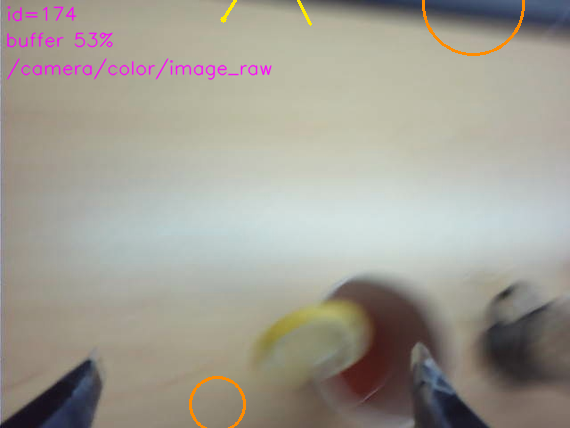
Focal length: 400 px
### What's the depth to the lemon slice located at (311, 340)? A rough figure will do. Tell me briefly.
Its depth is about 183 mm.

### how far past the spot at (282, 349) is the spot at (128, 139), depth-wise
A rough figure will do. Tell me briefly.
I'd say 139 mm.

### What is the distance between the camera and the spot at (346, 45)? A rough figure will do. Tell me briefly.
Depth: 433 mm.

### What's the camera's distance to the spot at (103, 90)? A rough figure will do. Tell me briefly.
It's 336 mm away.

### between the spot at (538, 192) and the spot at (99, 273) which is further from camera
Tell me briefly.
Probably the spot at (538, 192).

